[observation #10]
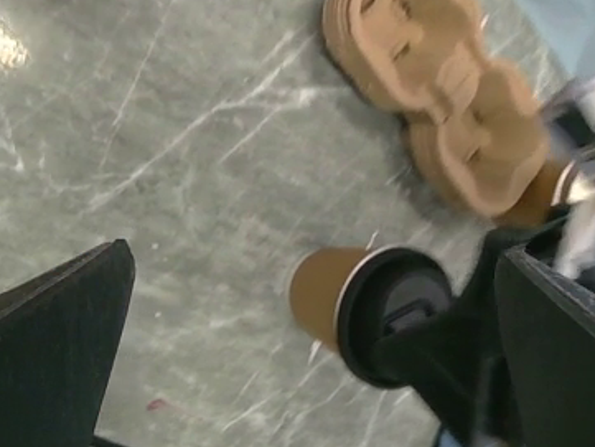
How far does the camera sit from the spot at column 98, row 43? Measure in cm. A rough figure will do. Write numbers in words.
Thirty-nine centimetres
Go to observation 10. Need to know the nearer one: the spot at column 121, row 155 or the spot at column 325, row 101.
The spot at column 121, row 155
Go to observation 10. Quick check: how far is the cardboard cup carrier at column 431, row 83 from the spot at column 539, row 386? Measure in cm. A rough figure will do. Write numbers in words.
Thirty-five centimetres
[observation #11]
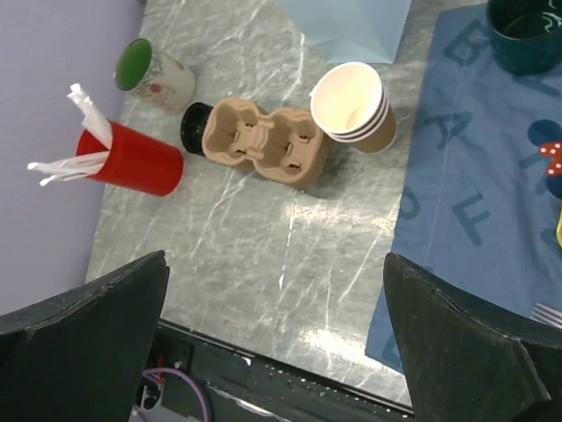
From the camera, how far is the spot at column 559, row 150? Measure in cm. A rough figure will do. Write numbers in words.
Forty-two centimetres
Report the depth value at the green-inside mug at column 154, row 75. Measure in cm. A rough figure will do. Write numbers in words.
Sixty-eight centimetres
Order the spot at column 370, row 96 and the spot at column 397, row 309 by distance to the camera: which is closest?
The spot at column 397, row 309
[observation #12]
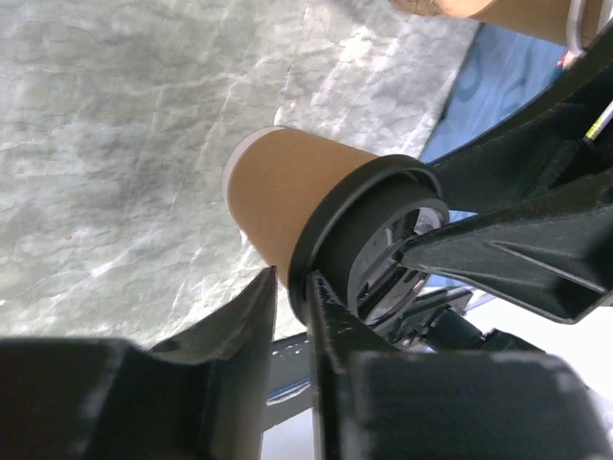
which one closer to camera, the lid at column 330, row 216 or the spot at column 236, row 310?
The spot at column 236, row 310
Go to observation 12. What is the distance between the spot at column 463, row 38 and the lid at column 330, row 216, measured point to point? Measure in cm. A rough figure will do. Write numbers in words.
Twenty-three centimetres
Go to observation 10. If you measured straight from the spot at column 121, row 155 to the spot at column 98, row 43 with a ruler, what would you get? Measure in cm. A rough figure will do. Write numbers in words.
Seven centimetres
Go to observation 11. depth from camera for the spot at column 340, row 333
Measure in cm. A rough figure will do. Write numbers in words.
Fifty-two centimetres
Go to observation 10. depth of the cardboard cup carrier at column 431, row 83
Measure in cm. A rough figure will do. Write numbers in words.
Forty-four centimetres
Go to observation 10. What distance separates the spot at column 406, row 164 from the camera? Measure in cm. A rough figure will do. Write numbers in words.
Fifty-two centimetres
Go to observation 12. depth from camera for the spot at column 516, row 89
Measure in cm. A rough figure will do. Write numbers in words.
Thirty-five centimetres
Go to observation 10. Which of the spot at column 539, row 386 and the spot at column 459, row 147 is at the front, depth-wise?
The spot at column 539, row 386
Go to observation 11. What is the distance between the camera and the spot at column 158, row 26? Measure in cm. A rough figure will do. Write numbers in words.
Eighty-seven centimetres
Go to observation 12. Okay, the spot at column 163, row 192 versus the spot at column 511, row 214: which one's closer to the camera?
The spot at column 511, row 214
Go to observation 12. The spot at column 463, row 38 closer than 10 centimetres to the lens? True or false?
False
